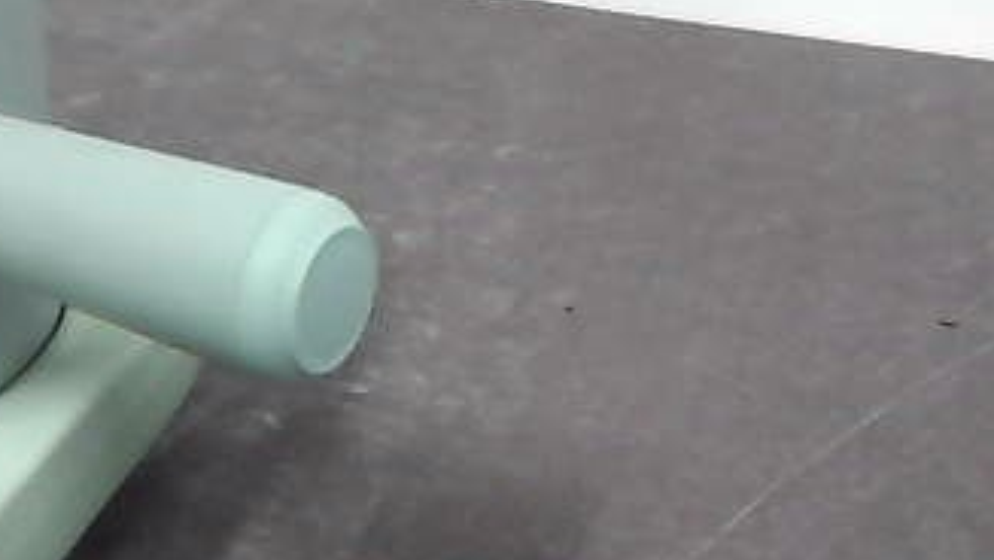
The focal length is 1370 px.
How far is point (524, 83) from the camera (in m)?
0.62
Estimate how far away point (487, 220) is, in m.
0.50
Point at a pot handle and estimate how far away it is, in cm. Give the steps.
Position in the image: (241, 269)
Edges: (96, 312), (137, 150)
Size in pixels = √((137 − 96)² + (312 − 150)²) = 167 px
Real size ≈ 2.8 cm
Distance = focal length × real size ÷ size in pixels = 1370 × 2.8 ÷ 167 = 23.0 cm
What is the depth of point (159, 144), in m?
0.52
